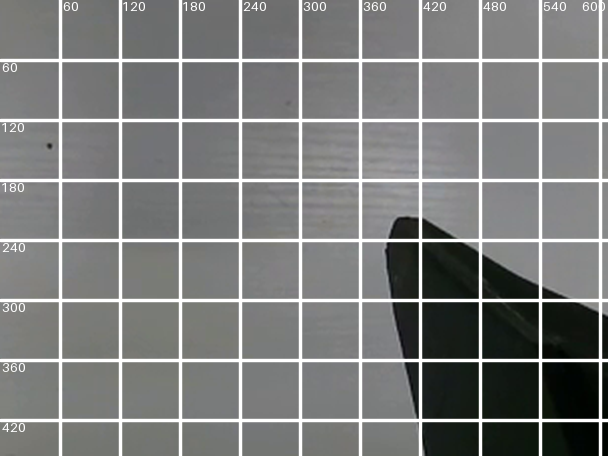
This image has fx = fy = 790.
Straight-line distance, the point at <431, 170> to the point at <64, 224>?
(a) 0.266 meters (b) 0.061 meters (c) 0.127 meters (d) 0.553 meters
(c) 0.127 meters
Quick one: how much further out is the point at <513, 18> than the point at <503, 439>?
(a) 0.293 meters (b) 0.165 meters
(b) 0.165 meters
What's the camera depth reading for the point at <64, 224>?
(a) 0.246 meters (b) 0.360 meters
(a) 0.246 meters
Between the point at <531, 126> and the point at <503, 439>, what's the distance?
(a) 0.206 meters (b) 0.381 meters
(a) 0.206 meters
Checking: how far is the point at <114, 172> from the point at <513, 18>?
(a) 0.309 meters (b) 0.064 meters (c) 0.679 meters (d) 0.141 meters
(d) 0.141 meters
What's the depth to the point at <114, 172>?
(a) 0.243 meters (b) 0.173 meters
(a) 0.243 meters
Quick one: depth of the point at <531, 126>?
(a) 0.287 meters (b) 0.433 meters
(a) 0.287 meters
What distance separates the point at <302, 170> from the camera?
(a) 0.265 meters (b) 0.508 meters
(a) 0.265 meters
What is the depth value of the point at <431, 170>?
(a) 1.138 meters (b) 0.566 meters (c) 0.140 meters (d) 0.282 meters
(d) 0.282 meters
